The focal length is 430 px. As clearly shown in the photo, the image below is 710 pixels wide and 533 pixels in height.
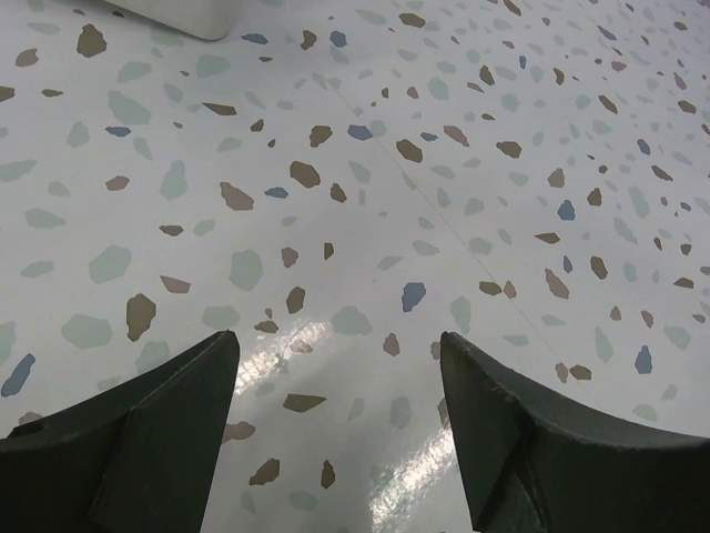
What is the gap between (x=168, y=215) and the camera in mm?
207

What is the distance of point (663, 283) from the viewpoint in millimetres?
283

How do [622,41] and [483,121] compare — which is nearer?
[483,121]

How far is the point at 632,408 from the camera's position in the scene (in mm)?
235

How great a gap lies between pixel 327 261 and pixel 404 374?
6.7cm

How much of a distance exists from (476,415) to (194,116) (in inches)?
8.38

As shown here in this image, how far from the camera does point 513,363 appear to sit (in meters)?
0.226

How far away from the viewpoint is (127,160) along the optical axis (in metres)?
0.213

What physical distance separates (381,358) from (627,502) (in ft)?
0.513

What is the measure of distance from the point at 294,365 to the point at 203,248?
71 millimetres

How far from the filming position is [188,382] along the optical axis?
0.103 m

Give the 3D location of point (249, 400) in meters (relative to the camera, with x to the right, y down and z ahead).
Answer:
(-0.048, 0.055, 0.183)

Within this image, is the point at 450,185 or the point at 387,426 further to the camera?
the point at 450,185

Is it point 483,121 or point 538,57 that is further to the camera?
point 538,57

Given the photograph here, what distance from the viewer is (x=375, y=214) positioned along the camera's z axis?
241mm

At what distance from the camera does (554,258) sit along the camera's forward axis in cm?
26.5

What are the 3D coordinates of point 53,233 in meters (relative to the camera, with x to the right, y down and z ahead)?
(-0.136, -0.016, 0.188)

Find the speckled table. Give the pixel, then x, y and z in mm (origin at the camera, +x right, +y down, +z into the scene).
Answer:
(444, 133), at (54, -90, 284)
